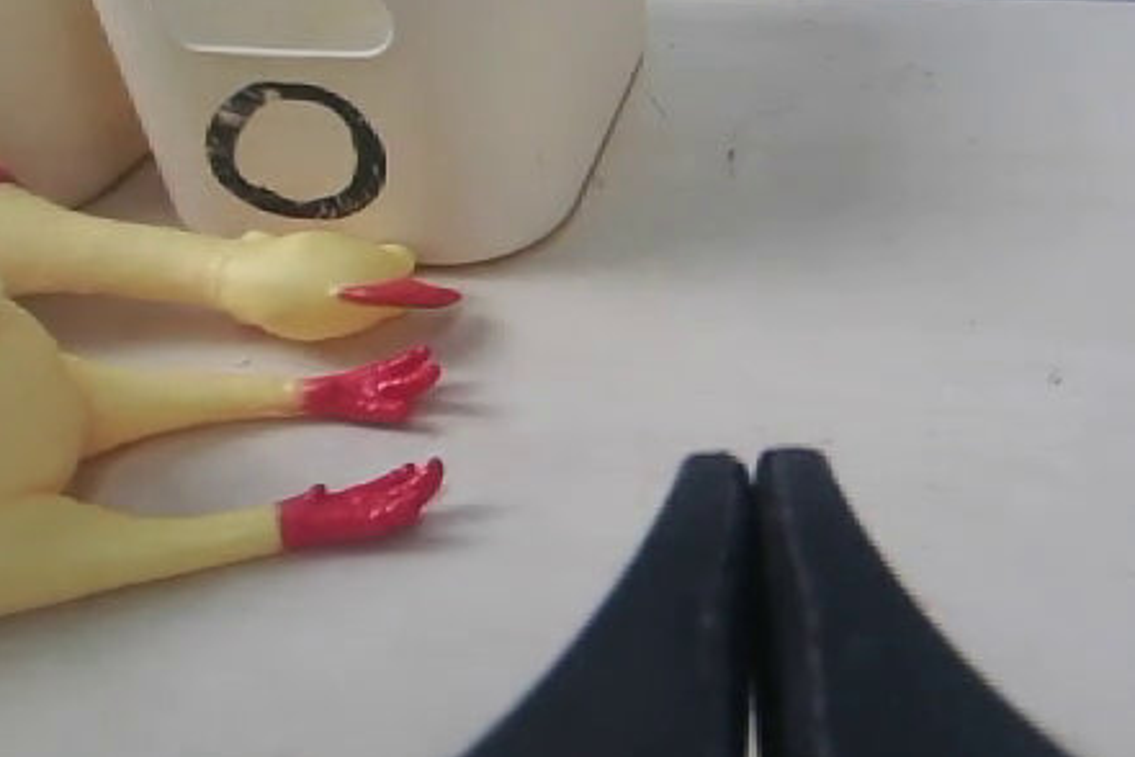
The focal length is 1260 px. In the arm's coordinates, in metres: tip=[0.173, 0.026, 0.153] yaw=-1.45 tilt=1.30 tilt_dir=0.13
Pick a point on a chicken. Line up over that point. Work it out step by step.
Chicken: at (27, 410)
Spot straight below the gripper: below the image
Error right in the image ≈ -0.197 m
Error up in the image ≈ 0.172 m
Image right, in the arm's axes = (cos(yaw), sin(yaw)) = (cos(-1.45), sin(-1.45)) = (0.121, -0.993)
Image up, in the arm's axes = (-sin(yaw), cos(yaw)) = (0.993, 0.121)
Move = error right · image right + error up · image up = -0.197 · (0.121, -0.993) + 0.172 · (0.993, 0.121) = (0.147, 0.216) m
Target = tip + move = (0.173, 0.026) + (0.147, 0.216) = (0.320, 0.242) m
Distance to move = √(0.147² + 0.216²) = 0.261 m
Lined up before the move (within 0.02 m)? 0.261 ≥ 0.02, so no
